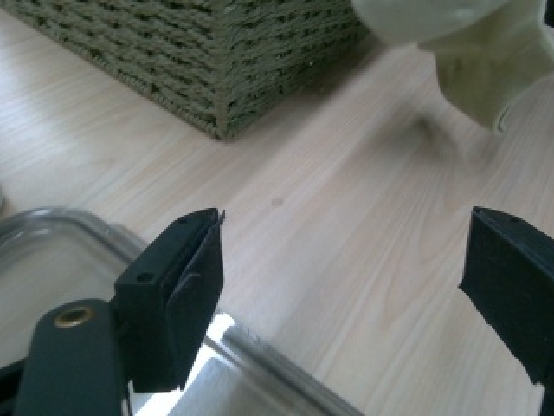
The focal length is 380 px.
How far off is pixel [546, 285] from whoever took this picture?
0.066m
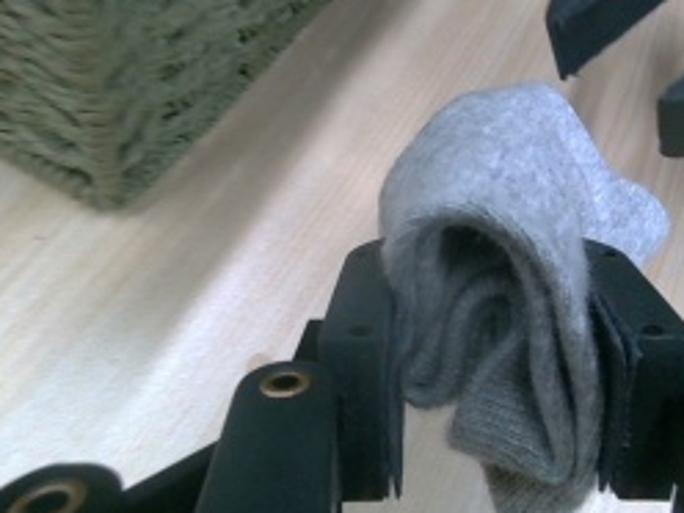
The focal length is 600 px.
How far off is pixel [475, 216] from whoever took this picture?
0.071m
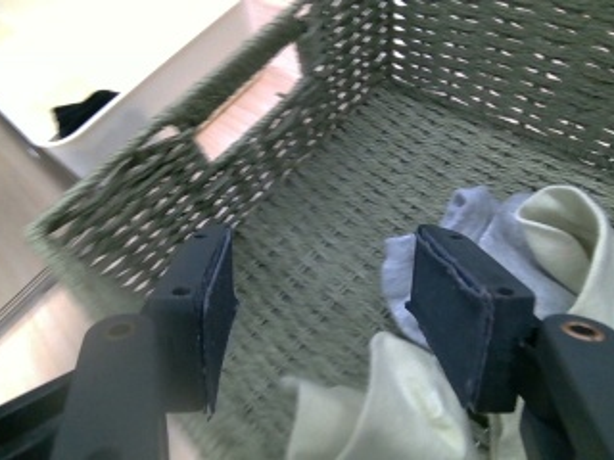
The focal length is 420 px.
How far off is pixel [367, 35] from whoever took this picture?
0.279m
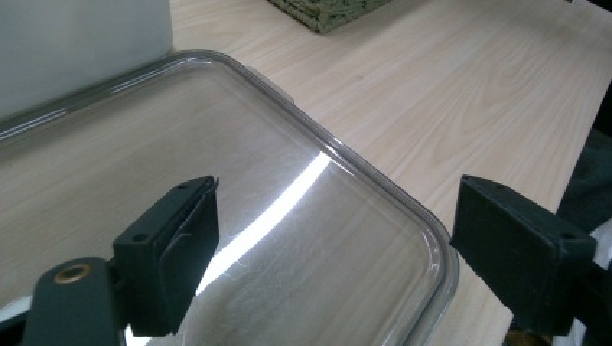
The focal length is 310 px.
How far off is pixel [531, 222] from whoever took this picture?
0.068m
